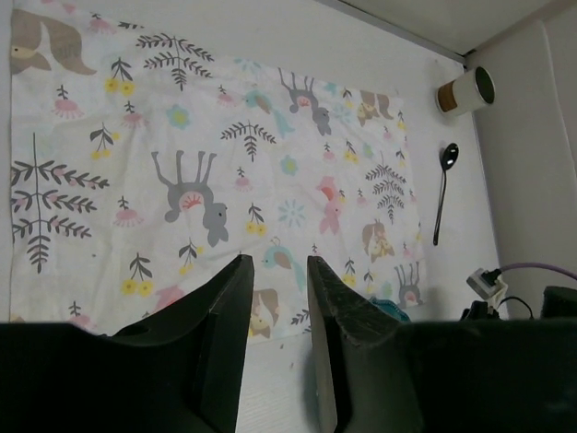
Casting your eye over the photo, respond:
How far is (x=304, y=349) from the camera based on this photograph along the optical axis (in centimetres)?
43.2

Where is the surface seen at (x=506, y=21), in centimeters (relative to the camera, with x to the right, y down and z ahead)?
(43.6, -39.0, 71.6)

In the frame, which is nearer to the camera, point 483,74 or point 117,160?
point 117,160

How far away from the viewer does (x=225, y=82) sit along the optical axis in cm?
43.1

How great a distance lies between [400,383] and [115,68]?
408 millimetres

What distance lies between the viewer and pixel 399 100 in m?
0.638

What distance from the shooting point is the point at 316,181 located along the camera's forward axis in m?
0.485

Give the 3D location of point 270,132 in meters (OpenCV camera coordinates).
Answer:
(-0.022, -0.106, 0.456)

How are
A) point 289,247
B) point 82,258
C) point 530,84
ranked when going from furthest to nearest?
point 530,84 → point 289,247 → point 82,258

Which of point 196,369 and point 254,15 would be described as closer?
point 196,369

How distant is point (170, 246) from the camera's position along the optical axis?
0.359 m

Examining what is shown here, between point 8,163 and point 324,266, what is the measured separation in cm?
30.6

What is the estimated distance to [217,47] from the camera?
0.434 meters

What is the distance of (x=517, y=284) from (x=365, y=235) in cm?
48.0

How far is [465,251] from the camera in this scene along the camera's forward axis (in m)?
0.687

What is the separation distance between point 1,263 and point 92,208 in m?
0.079

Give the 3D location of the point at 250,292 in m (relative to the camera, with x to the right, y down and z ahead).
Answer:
(-0.015, 0.029, 0.137)

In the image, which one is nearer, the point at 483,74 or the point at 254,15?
the point at 254,15

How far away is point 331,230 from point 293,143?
0.127 meters

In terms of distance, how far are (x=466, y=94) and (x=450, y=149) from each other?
104 millimetres

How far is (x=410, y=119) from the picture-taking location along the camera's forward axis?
25.60 inches

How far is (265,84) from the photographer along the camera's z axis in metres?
0.467

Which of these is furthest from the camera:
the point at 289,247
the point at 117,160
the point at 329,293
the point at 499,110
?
the point at 499,110
